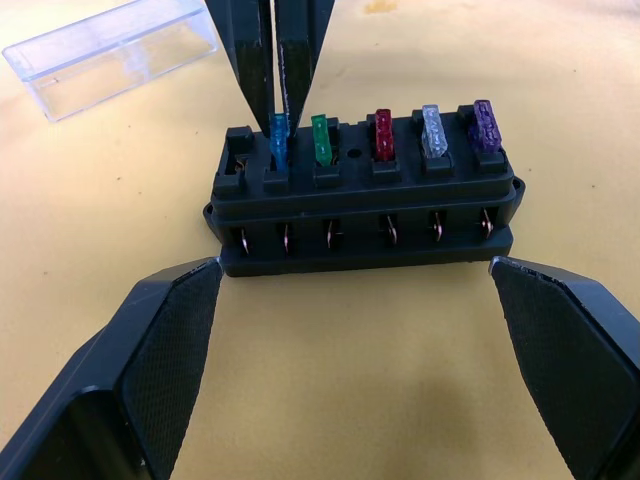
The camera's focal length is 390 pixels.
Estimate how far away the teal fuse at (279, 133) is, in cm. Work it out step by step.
Physical size: about 1.9 cm
Opposite edges: (279, 113), (279, 171)
Apparent size = 171 - 113 = 58 px
Depth = focal length * physical size / apparent size = 390 * 1.9 / 58 = 12.8 cm
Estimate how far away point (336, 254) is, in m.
0.13
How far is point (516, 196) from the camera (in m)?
0.13
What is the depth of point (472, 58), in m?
0.20
